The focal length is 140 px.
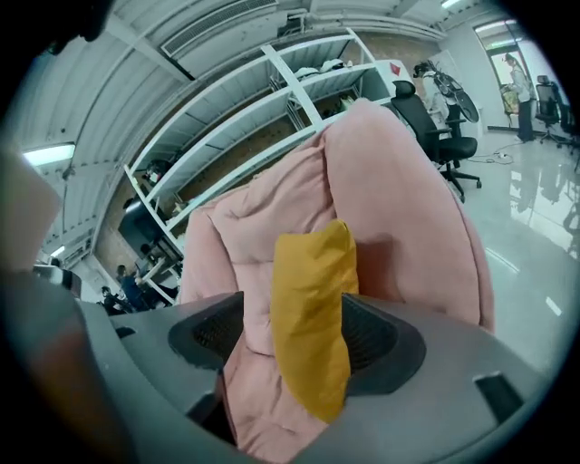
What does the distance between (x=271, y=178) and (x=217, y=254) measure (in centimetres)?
28.4

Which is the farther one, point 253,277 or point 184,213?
point 184,213

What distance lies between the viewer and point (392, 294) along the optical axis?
12.1 cm

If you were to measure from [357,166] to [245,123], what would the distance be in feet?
4.76

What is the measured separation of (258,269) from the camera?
366 mm

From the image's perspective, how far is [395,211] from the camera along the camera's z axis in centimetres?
12.3

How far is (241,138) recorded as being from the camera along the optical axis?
1468mm

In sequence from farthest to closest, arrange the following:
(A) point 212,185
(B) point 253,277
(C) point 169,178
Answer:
(A) point 212,185 > (C) point 169,178 > (B) point 253,277

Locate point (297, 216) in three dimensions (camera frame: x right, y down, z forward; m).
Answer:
(0.012, -0.028, 0.274)

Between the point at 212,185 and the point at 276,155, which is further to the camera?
the point at 212,185

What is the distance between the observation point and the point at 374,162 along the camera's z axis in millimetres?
145

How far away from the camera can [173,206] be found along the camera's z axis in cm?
170.3

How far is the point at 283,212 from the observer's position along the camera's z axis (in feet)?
0.93

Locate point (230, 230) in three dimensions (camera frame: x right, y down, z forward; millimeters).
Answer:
(-168, 2, 359)

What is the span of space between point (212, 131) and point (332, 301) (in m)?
1.42

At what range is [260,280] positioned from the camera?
1.176 ft

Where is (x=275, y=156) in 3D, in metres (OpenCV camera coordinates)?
(-0.197, -0.861, 1.491)

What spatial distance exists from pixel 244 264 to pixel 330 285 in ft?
1.01

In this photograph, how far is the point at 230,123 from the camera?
3.073 ft

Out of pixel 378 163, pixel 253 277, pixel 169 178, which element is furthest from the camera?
pixel 169 178

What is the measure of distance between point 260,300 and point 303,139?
54.22 inches

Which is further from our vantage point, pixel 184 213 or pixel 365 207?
pixel 184 213

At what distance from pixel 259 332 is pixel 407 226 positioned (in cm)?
42.1
